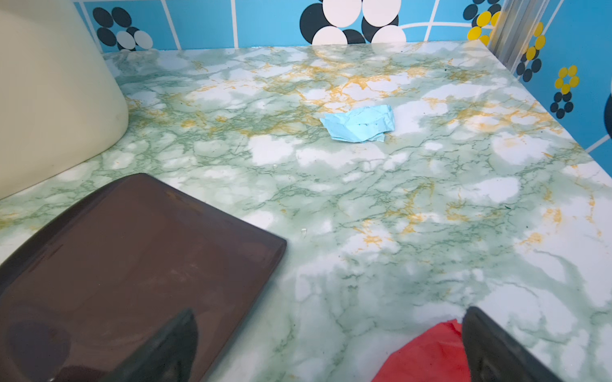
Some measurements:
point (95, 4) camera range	38.1 cm
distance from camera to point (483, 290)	17.4 cm
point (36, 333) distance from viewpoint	18.3 cm
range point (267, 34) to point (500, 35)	35.2 cm
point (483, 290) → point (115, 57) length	52.7 cm
